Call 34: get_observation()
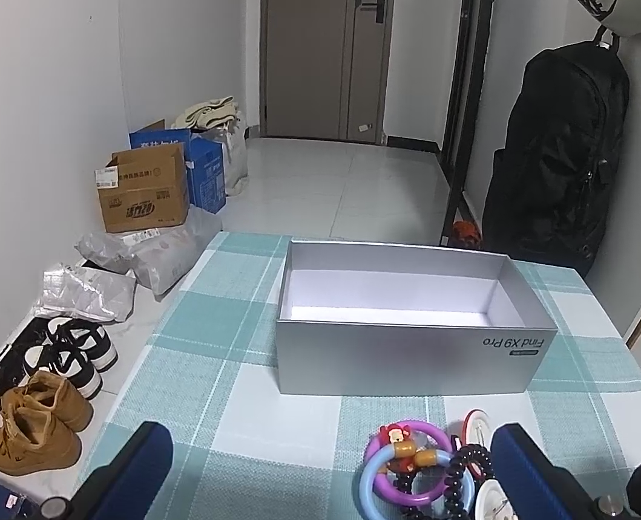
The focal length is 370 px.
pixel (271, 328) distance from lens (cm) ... 29.3
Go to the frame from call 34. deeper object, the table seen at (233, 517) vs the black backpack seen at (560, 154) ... black backpack
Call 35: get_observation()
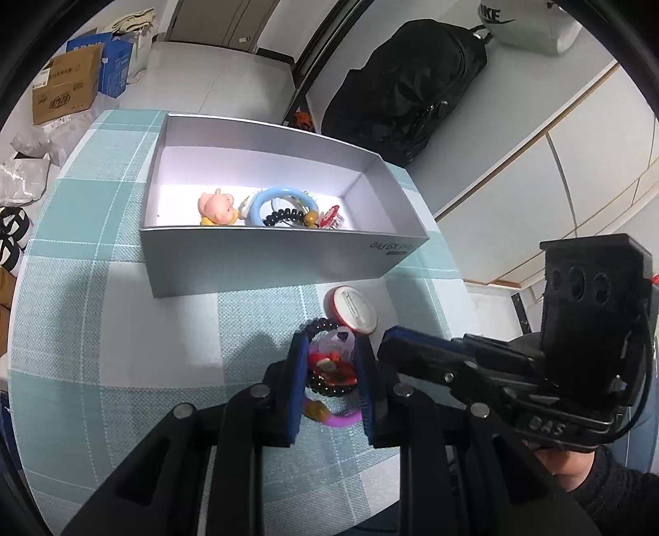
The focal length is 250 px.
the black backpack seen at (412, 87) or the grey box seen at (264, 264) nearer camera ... grey box
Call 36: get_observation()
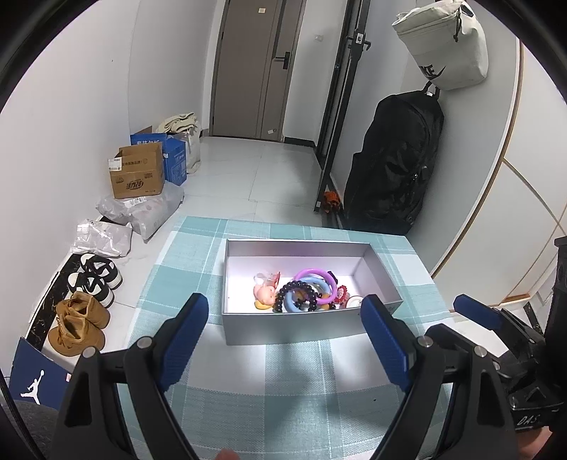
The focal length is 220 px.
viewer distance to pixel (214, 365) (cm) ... 18.2
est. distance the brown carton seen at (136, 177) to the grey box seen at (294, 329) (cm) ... 102.0
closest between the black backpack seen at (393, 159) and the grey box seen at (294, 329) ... grey box
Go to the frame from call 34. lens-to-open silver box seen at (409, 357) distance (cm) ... 21.7
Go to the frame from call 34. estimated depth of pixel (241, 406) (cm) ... 22.4
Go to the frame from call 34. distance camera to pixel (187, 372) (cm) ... 24.6
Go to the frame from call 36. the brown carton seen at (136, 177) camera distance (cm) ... 82.8
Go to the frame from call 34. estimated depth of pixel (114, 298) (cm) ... 90.2
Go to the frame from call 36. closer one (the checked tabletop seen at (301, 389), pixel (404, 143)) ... checked tabletop seen at (301, 389)
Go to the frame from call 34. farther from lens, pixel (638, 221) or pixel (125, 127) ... pixel (125, 127)
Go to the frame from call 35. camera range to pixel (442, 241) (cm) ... 32.1
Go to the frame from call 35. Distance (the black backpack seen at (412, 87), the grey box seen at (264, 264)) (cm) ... 45.8
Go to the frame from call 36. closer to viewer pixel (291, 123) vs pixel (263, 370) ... pixel (263, 370)
